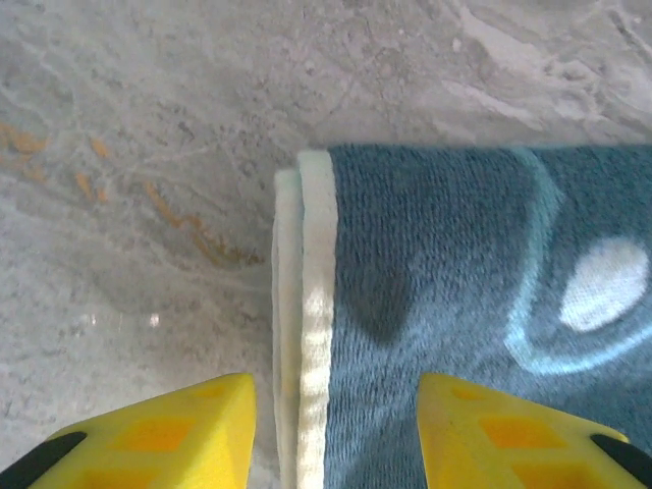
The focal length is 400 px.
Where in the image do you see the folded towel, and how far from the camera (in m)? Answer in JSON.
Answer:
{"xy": [458, 306], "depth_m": 0.094}

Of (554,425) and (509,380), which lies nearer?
(554,425)

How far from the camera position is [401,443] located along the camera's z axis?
4.39 inches

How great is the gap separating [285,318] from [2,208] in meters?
0.068

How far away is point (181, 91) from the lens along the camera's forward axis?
0.089 m

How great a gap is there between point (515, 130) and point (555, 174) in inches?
0.73

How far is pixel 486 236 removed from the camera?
0.091 meters

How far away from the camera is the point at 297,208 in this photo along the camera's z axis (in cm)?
8.5

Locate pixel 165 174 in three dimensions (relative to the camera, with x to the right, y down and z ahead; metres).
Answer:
(-0.039, -0.016, 0.093)

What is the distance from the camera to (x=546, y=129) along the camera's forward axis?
0.362 feet

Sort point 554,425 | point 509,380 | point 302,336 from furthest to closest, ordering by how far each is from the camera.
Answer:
point 509,380 > point 302,336 > point 554,425

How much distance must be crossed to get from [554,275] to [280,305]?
0.067 m

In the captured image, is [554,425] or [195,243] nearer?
[554,425]

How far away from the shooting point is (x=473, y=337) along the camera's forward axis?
10.0 centimetres

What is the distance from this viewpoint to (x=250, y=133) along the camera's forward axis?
95 mm

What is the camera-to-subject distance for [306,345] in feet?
0.298

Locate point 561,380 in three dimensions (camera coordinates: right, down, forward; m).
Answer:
(0.067, 0.039, 0.115)

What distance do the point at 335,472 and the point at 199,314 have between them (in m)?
0.057
